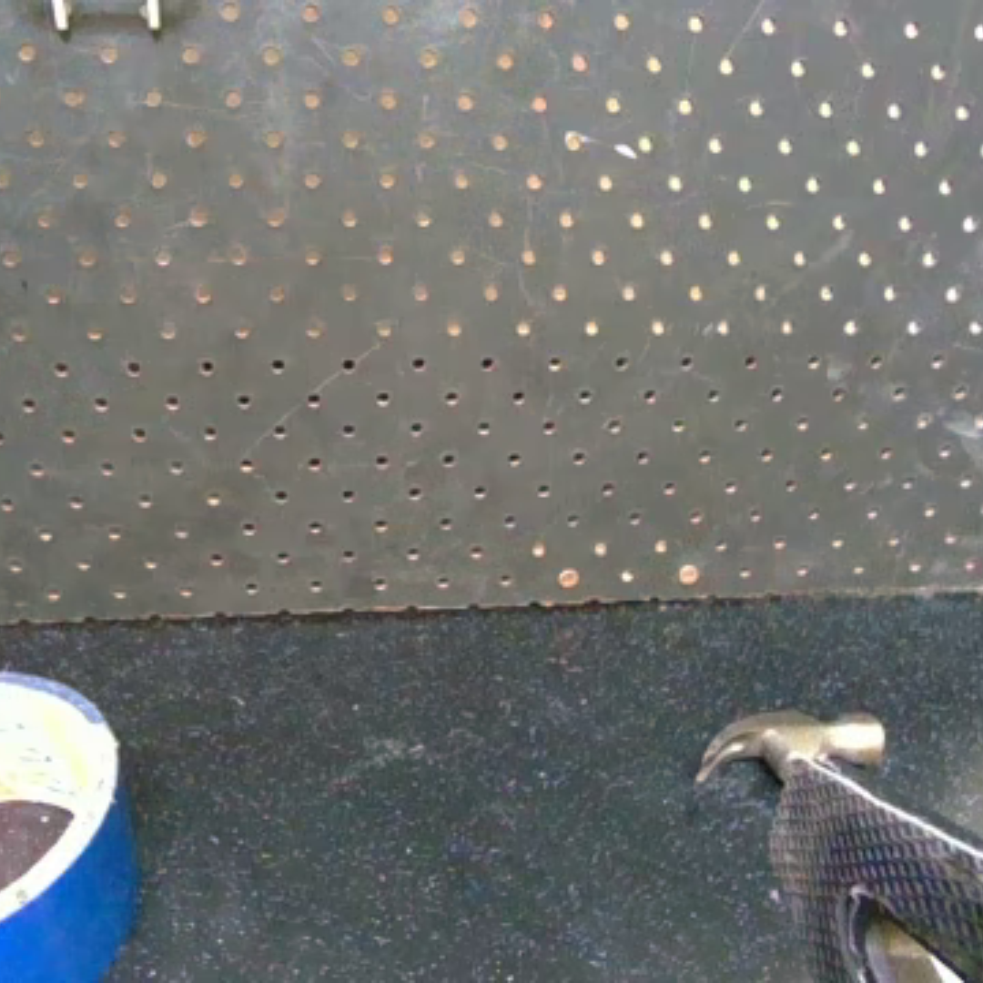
Prompt: Tell me the along-axis distance from the gripper's tips to the pegboard at pixel column 372, row 356.
[A] 10 in
[B] 20 in
Response: A

